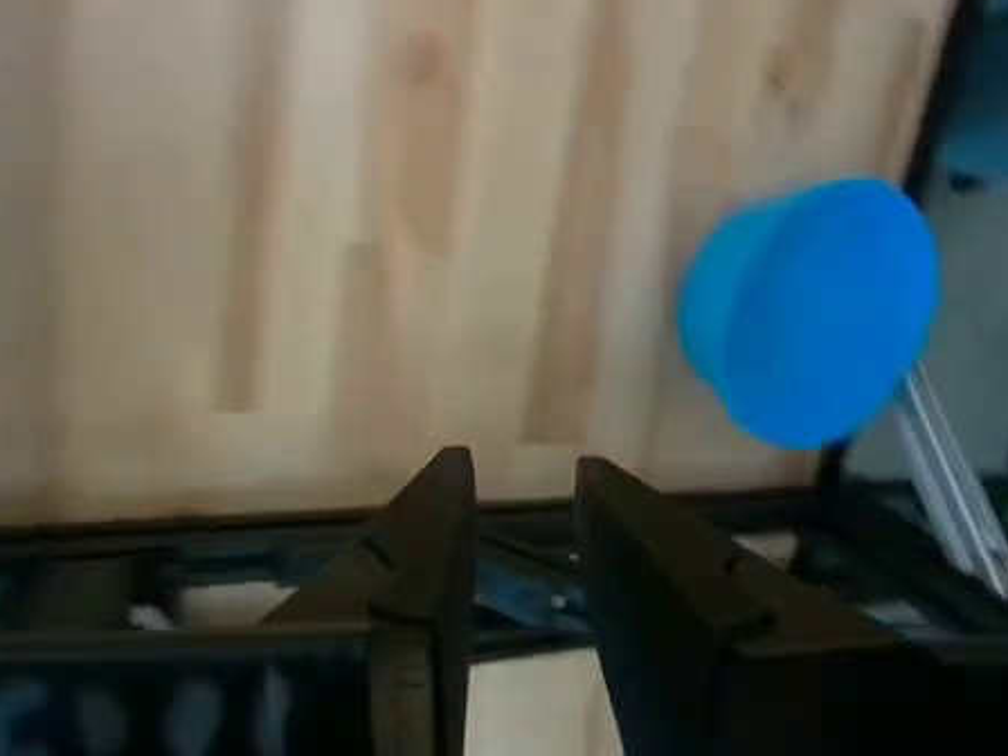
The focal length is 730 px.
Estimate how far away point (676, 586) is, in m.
0.068
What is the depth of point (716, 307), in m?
0.309
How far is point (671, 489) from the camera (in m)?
0.371
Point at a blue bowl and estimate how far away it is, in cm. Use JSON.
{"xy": [813, 275], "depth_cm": 34.3}
